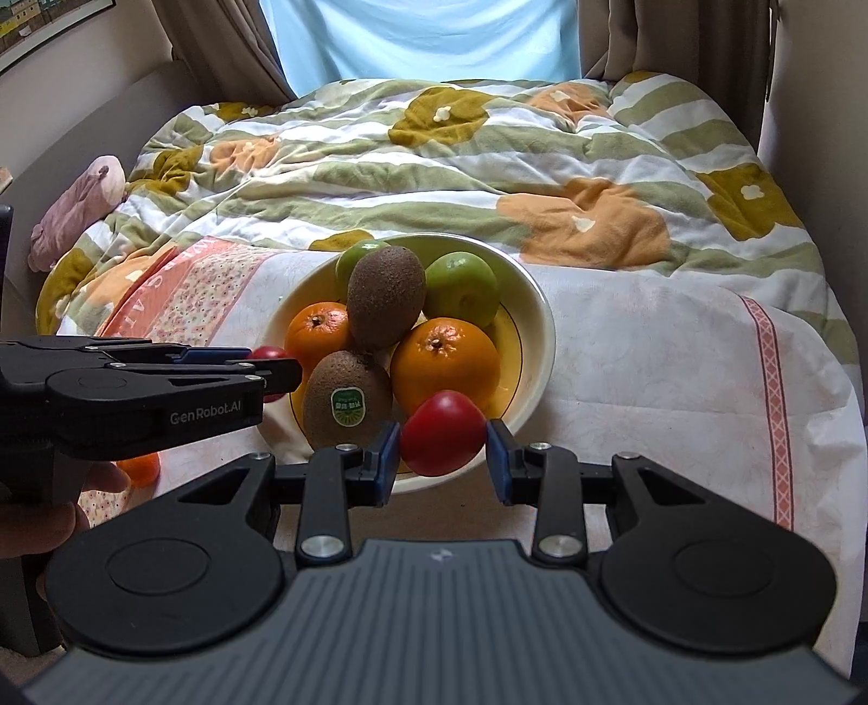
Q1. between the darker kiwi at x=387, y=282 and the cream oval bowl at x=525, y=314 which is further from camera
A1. The cream oval bowl, I'd say.

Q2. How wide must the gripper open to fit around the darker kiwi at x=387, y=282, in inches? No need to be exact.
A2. I'd estimate 2 in.

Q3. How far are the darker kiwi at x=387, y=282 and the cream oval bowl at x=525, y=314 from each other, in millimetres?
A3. ~95 mm

